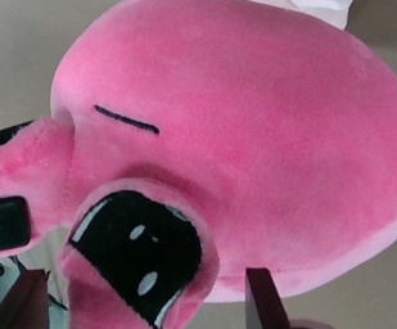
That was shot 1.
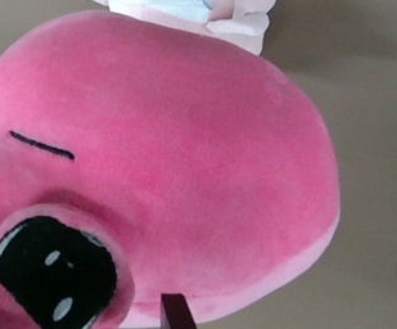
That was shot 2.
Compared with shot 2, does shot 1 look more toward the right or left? left
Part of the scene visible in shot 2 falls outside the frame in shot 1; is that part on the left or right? right
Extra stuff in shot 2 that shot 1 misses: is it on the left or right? right
